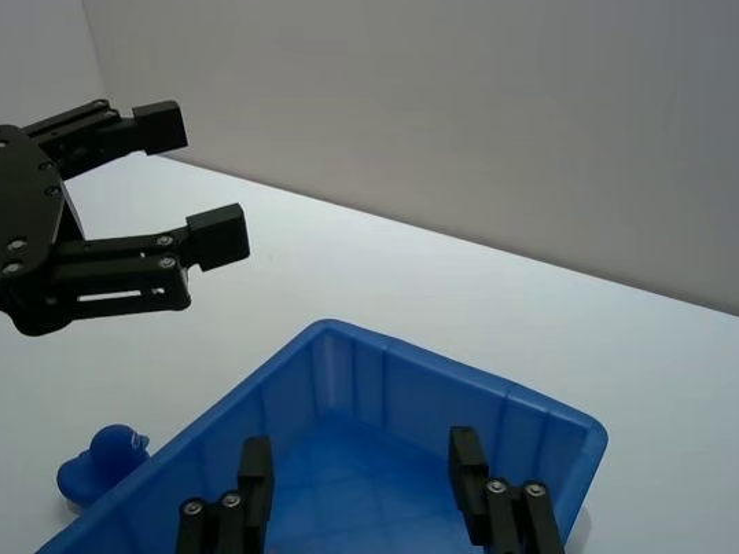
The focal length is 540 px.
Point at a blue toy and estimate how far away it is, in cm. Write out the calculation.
Location: (102, 463)
Edges: (63, 494), (138, 433)
Apparent span = √((138 - 63)² + (494 - 433)²) = 97 px
Physical span ≈ 5.4 cm
Depth = focal length · physical span / apparent span = 540 · 5.4 / 97 = 30.1 cm
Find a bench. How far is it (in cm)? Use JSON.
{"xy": [403, 292], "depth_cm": 49.8}
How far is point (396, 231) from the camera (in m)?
0.588
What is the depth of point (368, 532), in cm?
30.1
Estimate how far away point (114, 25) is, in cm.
73.0
